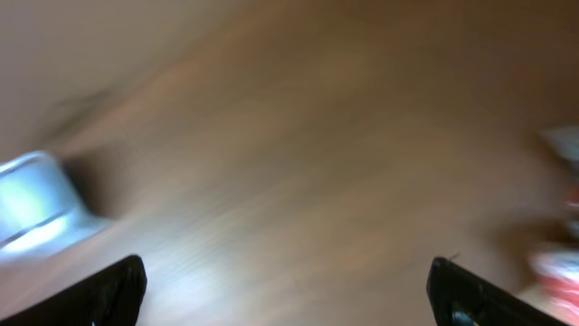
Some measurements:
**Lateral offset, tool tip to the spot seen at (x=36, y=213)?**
From here, 31.0 cm to the left.

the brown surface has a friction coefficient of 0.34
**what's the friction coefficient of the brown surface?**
0.34

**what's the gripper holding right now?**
nothing

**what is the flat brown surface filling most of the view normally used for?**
putting things on

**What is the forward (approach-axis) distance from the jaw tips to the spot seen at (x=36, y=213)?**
22.5 cm or so.

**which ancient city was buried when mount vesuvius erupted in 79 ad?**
pompeii was buried by the eruption, along with nearby herculaneum.

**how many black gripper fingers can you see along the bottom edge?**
two

